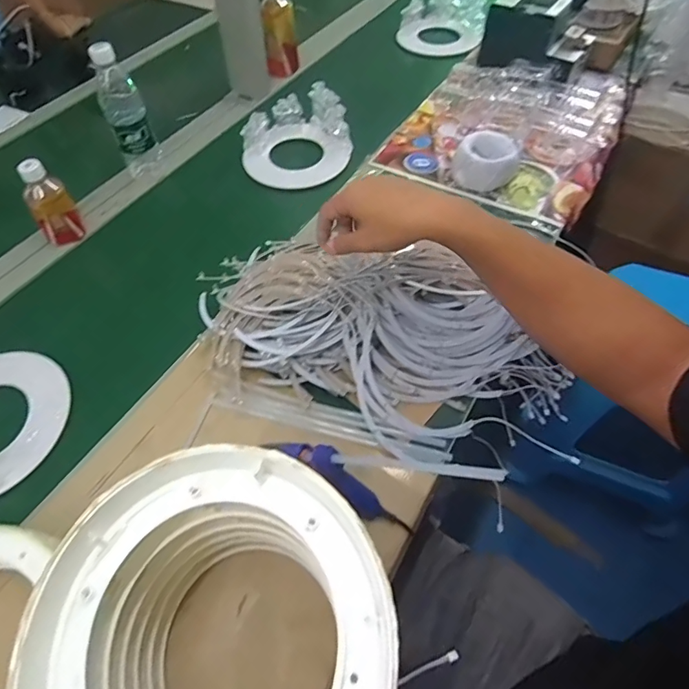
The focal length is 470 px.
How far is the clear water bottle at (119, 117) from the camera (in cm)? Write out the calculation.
Edge pixels: (93, 43), (150, 168)
Actual span: about 22.8 cm
Apparent span = sqrt((150 - 93)^2 + (168 - 43)^2) = 137 px
Distance from the camera = focal length * actual span / apparent span = 470 * 22.8 / 137 = 78.2 cm
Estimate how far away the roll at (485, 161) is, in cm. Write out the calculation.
Edge pixels: (451, 160), (520, 160)
Actual span: about 11.2 cm
Apparent span = 520 - 451 = 69 px
Distance from the camera = focal length * actual span / apparent span = 470 * 11.2 / 69 = 76.3 cm
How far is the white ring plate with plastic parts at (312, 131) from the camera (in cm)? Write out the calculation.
Edge pixels: (241, 136), (350, 136)
Actual span: about 19.7 cm
Apparent span = 350 - 241 = 109 px
Distance from the camera = focal length * actual span / apparent span = 470 * 19.7 / 109 = 84.9 cm
